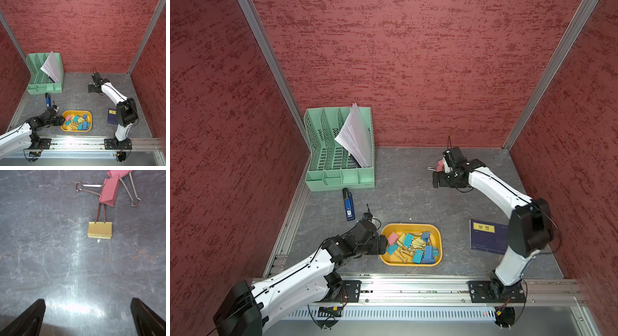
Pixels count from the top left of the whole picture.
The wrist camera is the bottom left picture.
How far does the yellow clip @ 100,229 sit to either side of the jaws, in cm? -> Roughly 2.7 cm right.
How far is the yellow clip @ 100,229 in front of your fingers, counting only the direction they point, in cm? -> Around 13.4 cm to go.
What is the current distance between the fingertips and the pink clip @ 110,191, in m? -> I estimate 0.201 m.
